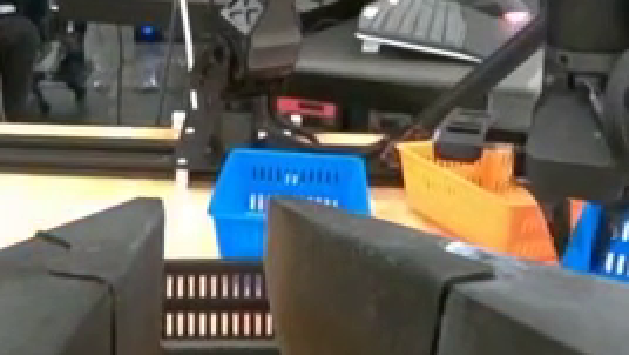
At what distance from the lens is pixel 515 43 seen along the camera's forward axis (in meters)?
0.800

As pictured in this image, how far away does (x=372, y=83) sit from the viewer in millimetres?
1066

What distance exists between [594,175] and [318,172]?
0.918ft

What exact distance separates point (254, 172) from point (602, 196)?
1.063ft

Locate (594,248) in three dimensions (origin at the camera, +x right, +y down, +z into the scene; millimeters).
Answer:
(176, 44, 548)

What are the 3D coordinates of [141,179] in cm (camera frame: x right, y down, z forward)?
(-18.7, 0.3, 80.9)

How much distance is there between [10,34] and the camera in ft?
8.822

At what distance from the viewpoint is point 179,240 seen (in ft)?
2.174

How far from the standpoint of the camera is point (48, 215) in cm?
69.7

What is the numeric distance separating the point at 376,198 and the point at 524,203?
18.6 cm

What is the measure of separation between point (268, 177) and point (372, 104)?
1.229 ft

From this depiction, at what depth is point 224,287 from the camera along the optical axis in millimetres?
517

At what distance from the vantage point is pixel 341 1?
1366 millimetres

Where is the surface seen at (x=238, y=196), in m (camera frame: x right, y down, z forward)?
(-0.074, 0.017, 0.722)

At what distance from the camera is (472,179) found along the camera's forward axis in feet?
2.397

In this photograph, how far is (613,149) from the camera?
1.624 feet
